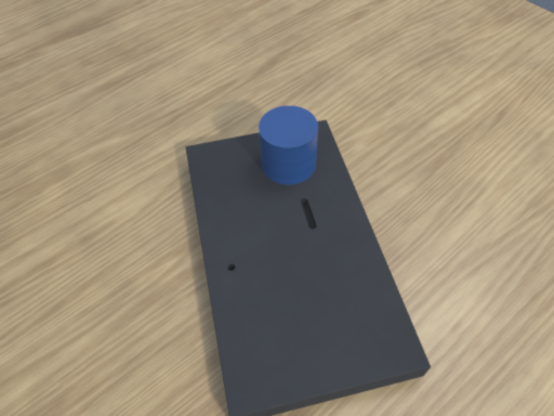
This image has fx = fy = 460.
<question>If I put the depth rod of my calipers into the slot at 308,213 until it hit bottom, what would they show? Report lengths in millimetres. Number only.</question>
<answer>6</answer>
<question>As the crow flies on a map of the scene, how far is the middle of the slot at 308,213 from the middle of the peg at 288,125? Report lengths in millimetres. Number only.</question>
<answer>45</answer>
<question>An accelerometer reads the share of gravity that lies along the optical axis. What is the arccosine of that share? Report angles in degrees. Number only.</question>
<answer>35</answer>
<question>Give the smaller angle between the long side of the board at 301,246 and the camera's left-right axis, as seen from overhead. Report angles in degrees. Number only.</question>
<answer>77</answer>
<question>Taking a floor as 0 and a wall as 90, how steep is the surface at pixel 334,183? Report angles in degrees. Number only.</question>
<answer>0</answer>
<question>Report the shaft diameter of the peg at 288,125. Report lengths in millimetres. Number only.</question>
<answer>38</answer>
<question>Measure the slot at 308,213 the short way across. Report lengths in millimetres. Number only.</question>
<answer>5</answer>
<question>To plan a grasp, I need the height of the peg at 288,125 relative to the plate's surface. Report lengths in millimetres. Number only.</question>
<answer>36</answer>
